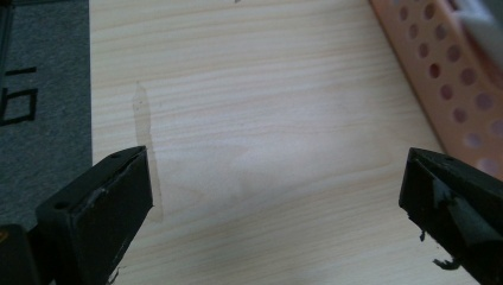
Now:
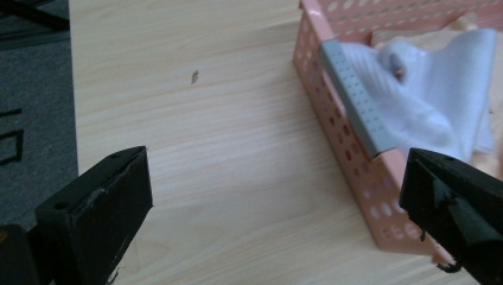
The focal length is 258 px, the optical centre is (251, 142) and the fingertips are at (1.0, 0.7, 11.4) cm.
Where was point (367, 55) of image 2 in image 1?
out of view
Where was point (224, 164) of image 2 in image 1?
[274, 98]
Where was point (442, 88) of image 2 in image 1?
out of view
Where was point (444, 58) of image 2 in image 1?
out of view
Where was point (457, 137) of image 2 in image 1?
out of view
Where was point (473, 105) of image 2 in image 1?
out of view
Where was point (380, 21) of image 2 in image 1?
out of view
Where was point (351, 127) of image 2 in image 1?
[471, 43]
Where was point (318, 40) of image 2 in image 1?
out of view
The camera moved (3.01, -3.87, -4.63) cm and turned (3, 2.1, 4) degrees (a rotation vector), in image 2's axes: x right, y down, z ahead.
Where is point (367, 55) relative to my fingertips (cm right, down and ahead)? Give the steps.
Same point in image 1: out of view, so can't triangulate
Depth ≈ 20.8 cm
Right of the camera = (x - centre x) × depth / focal length = (367 - 251) × 20.8 / 258 = 9.4 cm
Down from the camera = (y - centre y) × depth / focal length = (55 - 142) × 20.8 / 258 = -7.0 cm
From the fingertips = (right, down, depth) - fingertips = (9.4, -7.0, 20.8) - (1.0, 0.7, 11.4) = (8.4, -7.7, 9.4) cm
Between the fingers? no
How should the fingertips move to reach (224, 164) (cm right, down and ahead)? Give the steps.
Same point in image 1: (274, 98)
Lens distortion: small
Without the rotation = (274, 98) rotated by (-3, -2.1, -4) degrees = (262, 111)
Disparity in y = 111 - 164 = -53 px
Pixels from centre = 111 - 142 = -31 px
Depth = (focal length × move down - pixels from centre × move ahead) / disparity = (258 × (-3.87) - (-31) × (-4.63)) / (-53) = (-998.46 - 143.53) / (-53) = -1141.99 / (-53) = 21.5 cm
Right of the camera = (x - centre x) × depth / focal length = (224 - 251) × 21.5 / 258 = -2.2 cm
Down from the camera = (y - centre y) × depth / focal length = (164 - 142) × 21.5 / 258 = 1.8 cm
From the fingertips = (right, down, depth) - fingertips = (-2.2, 1.8, 21.5) - (1.0, 0.7, 11.4) = (-3.2, 1.1, 10.1) cm
Between the fingers? no
